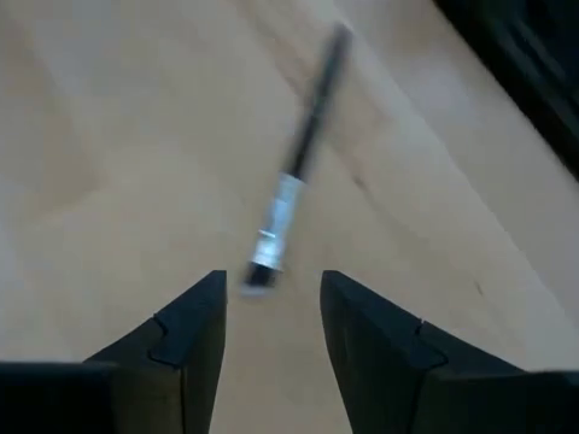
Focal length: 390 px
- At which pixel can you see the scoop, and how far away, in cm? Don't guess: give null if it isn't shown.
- null
